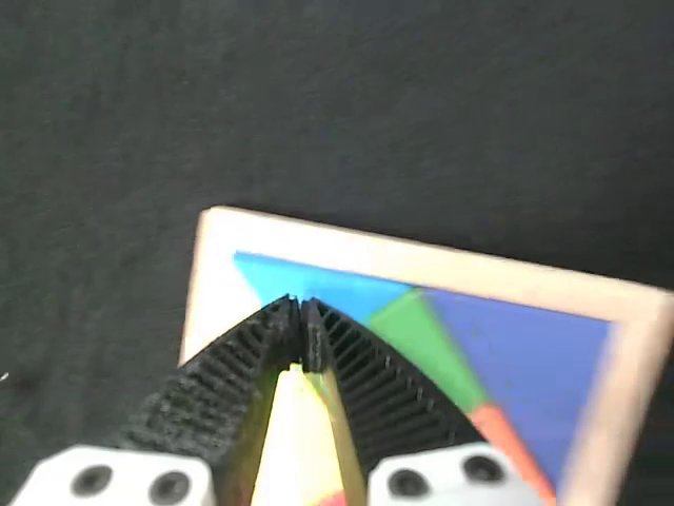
Find out if the light blue triangle at (x=315, y=283) is farther than 6 cm from the camera

Yes.

distance the wooden tray at (x=421, y=264) and the light blue triangle at (x=315, y=283)

3.1 cm.

Checking: how far is the spot at pixel (x=80, y=125) from the spot at pixel (x=173, y=71)?

3.5 cm.

How far from the camera would you say the spot at pixel (x=55, y=399) is?

16.5 cm.

What distance is the wooden tray at (x=421, y=264) from the camera at?

13.6 cm.

Tell me the distance from the camera to the spot at pixel (x=173, y=71).

14.4 cm.

What's the depth of the spot at pixel (x=463, y=444) in this frame?

8.3 cm.

Quick check: how far is the spot at pixel (x=130, y=283) from the spot at pixel (x=199, y=128)?

5.5 cm.

